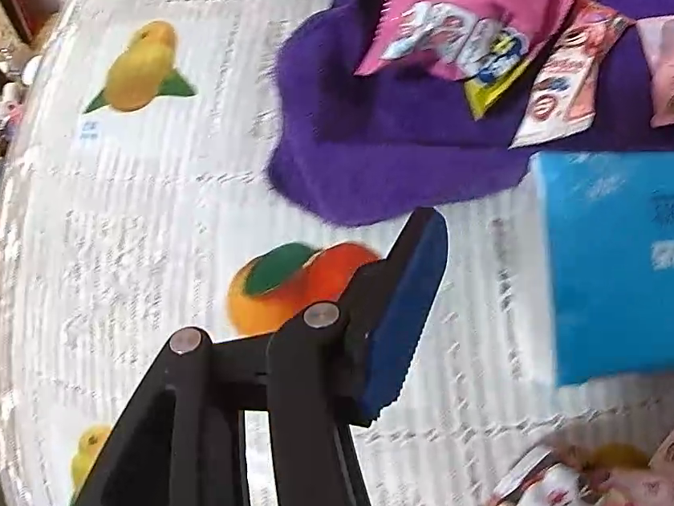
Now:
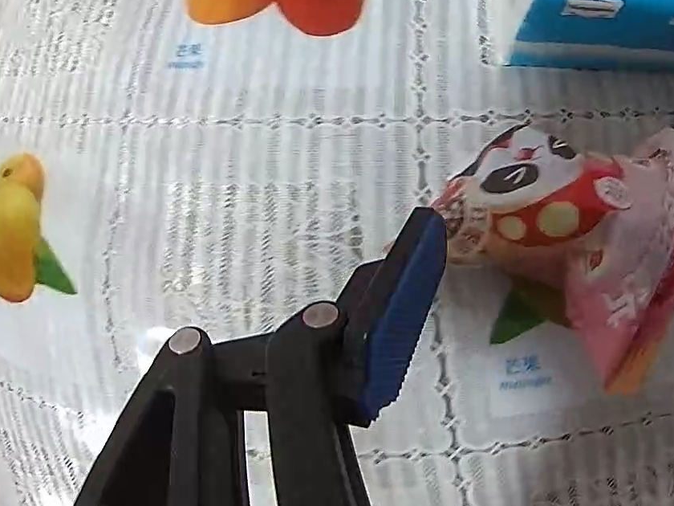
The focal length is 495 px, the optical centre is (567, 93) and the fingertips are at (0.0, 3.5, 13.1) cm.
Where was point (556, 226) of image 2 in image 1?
out of view
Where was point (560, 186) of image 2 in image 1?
out of view
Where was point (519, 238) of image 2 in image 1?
out of view
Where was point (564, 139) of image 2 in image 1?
[591, 459]
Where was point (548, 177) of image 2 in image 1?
out of view
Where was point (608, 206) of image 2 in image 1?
out of view
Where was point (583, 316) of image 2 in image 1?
out of view
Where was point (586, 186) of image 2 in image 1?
out of view
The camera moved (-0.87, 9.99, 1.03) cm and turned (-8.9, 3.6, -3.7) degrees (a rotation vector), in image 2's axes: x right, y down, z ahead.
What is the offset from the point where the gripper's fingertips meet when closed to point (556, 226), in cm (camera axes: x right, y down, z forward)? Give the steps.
Same point in image 1: out of view, so can't triangulate
Depth by eye ≈ 12.0 cm
Right of the camera = (x - centre x) · depth / focal length = (556 - 567) · 12.0 / 495 = -0.3 cm
Down from the camera = (y - centre y) · depth / focal length = (226 - 93) · 12.0 / 495 = 3.2 cm
From the fingertips = (right, down, depth) - fingertips = (-0.3, 3.2, 12.0) - (0.0, 3.5, 13.1) = (-0.3, -0.3, -1.1) cm
Would the fingertips close on that exact spot? yes
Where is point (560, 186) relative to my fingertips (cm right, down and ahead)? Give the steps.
Same point in image 1: out of view, so can't triangulate
Depth by eye ≈ 12.3 cm
Right of the camera = (x - centre x) · depth / focal length = (560 - 567) · 12.3 / 495 = -0.2 cm
Down from the camera = (y - centre y) · depth / focal length = (186 - 93) · 12.3 / 495 = 2.3 cm
From the fingertips = (right, down, depth) - fingertips = (-0.2, 2.3, 12.3) - (0.0, 3.5, 13.1) = (-0.2, -1.2, -0.8) cm
Would the fingertips close on that exact spot? maybe
